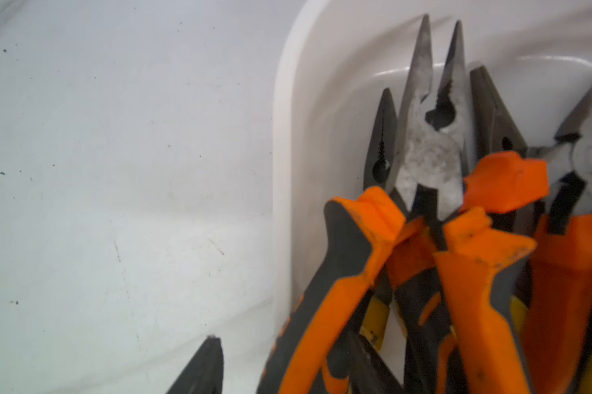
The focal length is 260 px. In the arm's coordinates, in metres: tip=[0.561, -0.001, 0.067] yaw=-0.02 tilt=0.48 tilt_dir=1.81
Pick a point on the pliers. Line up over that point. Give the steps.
Pliers: at (430, 157)
Spot straight below the gripper: (278, 346)
Gap right in the picture ~ 0.047 m
Gap up in the picture ~ 0.061 m
Picture right, in the arm's axes = (cos(yaw), sin(yaw)) = (cos(-0.02), sin(-0.02)) = (1.000, -0.020)
Picture up, in the arm's axes = (-sin(yaw), cos(yaw)) = (0.020, 1.000)
Move = gap right * picture right + gap up * picture up = 0.047 * (1.000, -0.020) + 0.061 * (0.020, 1.000) = (0.048, 0.060) m
Goal = tip + move = (0.561, -0.001) + (0.048, 0.060) = (0.609, 0.059) m
Length of the move = sqrt(0.048**2 + 0.060**2) = 0.077 m
Lined up before moving (within 0.02 m)? 0.077 >= 0.02, so no
